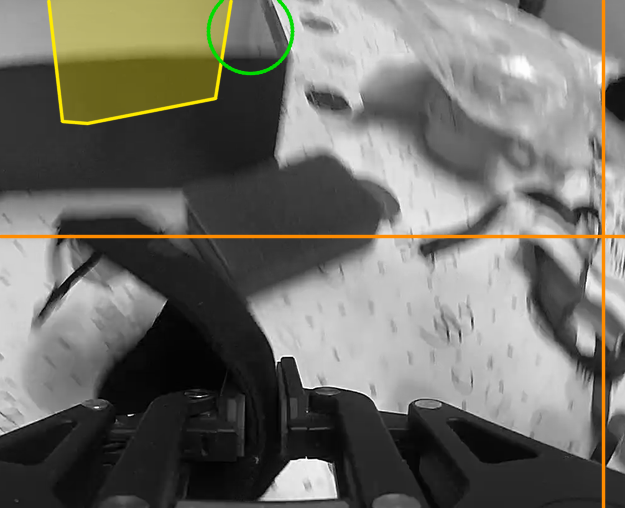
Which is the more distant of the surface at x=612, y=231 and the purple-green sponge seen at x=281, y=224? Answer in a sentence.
Of the surface at x=612, y=231 and the purple-green sponge seen at x=281, y=224, the one sitting further away is the surface at x=612, y=231.
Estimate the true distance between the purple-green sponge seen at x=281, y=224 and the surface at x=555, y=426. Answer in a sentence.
Measured in 3D, the distance from the purple-green sponge seen at x=281, y=224 to the surface at x=555, y=426 is 199 mm.
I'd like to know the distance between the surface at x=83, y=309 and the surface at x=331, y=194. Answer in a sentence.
The 3D distance between the surface at x=83, y=309 and the surface at x=331, y=194 comes to 156 mm.
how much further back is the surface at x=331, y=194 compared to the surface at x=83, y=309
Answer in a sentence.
The extra depth of the surface at x=331, y=194 over the surface at x=83, y=309 is 46 mm.
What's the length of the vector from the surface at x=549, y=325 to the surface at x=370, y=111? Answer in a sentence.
The surface at x=549, y=325 and the surface at x=370, y=111 sit about 238 mm from each other.
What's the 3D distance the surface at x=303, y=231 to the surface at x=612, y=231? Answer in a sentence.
In the real scene, the surface at x=303, y=231 and the surface at x=612, y=231 are separated by 251 mm, point to point.
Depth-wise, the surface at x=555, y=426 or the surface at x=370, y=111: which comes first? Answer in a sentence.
For the surface at x=555, y=426 versus the surface at x=370, y=111, closer to the camera is the surface at x=555, y=426.
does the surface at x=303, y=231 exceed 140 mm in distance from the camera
yes
